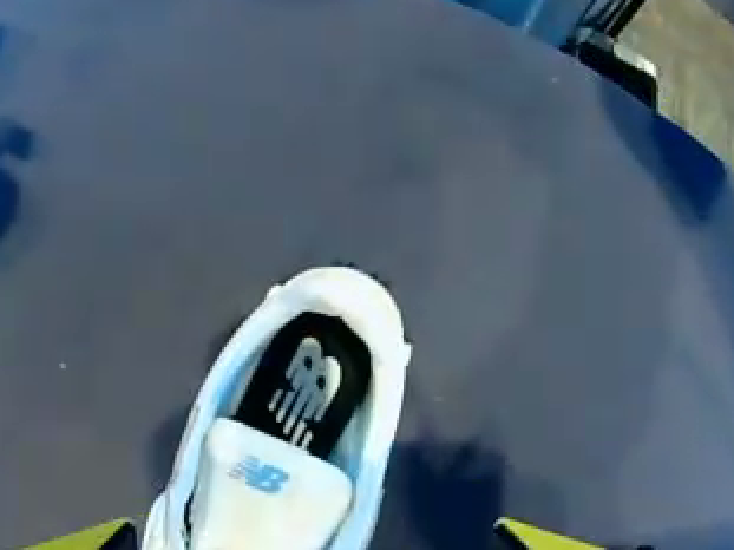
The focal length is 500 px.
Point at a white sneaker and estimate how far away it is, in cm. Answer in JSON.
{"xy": [265, 511], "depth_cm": 20.9}
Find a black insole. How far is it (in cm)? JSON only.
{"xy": [307, 385], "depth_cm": 25.9}
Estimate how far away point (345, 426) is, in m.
0.251
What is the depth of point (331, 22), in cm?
34.2
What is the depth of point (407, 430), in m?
0.305
